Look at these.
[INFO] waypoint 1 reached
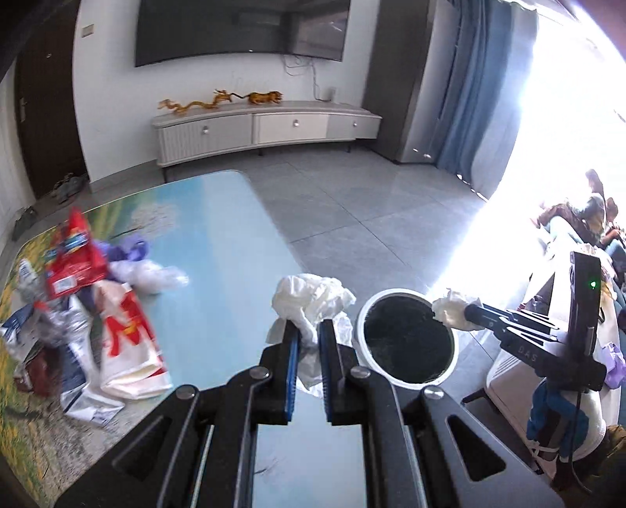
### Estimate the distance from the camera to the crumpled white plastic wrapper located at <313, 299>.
124 millimeters

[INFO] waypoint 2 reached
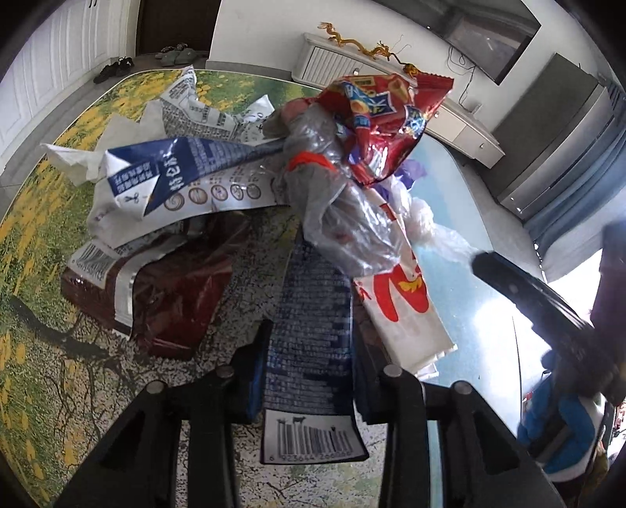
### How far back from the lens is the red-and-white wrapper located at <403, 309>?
143 millimeters

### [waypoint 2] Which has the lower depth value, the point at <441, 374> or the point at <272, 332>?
the point at <272, 332>

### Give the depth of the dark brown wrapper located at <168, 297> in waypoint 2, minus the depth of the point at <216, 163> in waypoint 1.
-1422 millimeters

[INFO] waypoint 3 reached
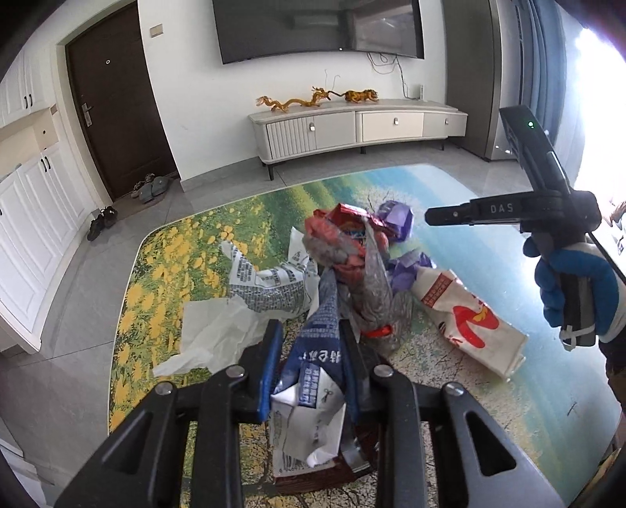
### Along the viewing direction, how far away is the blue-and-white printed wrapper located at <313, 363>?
88 millimeters

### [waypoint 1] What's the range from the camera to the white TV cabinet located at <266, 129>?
1422 millimeters

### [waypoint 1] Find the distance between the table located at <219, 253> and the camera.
286 millimeters

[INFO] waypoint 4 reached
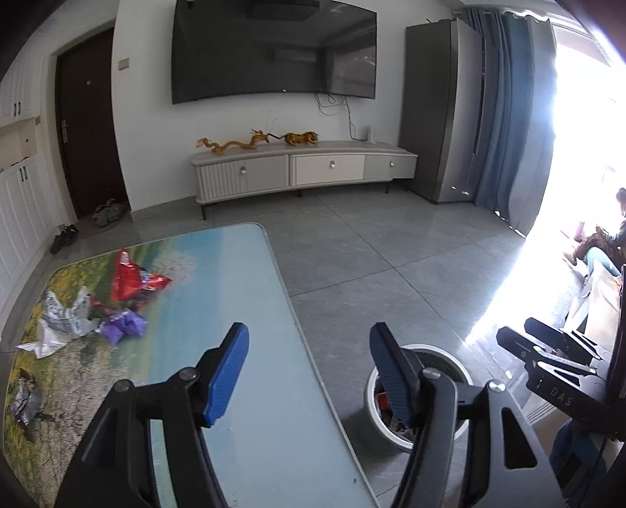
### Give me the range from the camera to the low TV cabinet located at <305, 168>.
1574 millimeters

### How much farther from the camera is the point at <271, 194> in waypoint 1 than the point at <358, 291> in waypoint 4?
265 millimeters

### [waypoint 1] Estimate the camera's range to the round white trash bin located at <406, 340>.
593 millimeters

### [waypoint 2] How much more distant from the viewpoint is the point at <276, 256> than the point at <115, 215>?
85 millimeters

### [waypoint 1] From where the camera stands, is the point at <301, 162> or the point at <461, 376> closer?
the point at <461, 376>

